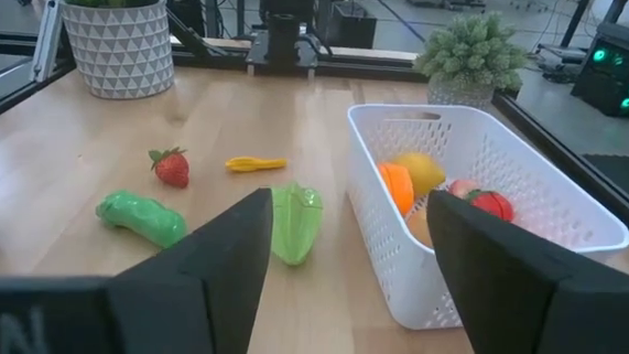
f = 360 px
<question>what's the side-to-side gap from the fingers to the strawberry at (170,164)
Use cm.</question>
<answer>Left 15.0 centimeters.</answer>
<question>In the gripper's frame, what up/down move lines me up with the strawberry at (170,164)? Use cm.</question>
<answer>Down 7.8 centimeters.</answer>
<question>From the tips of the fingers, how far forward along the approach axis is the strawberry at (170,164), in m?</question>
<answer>~0.227 meters.</answer>
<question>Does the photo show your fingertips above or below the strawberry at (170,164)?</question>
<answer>Below.</answer>
